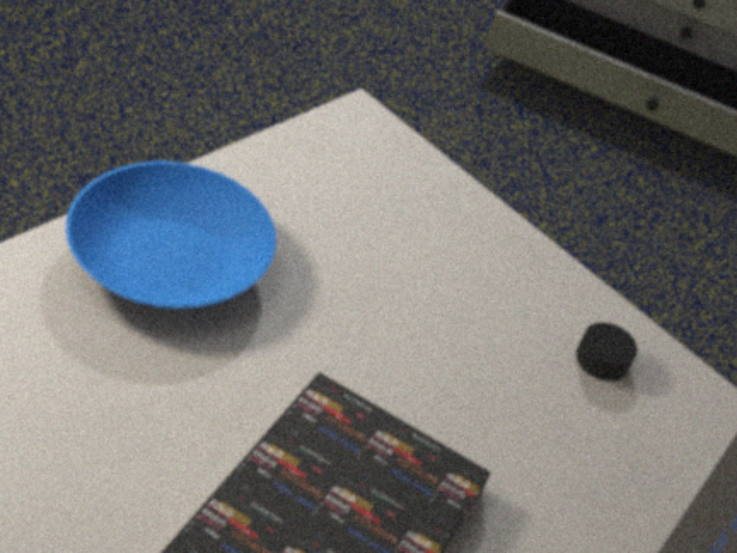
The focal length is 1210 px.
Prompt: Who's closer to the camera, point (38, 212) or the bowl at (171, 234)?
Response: bowl at (171, 234)

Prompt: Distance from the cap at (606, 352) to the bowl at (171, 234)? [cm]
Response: 35.0

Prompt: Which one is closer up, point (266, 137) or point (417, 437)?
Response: point (417, 437)

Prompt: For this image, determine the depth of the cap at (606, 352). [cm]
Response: 92.8

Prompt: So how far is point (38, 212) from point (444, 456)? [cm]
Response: 153.1

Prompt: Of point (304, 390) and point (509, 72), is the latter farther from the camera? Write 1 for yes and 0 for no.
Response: 1

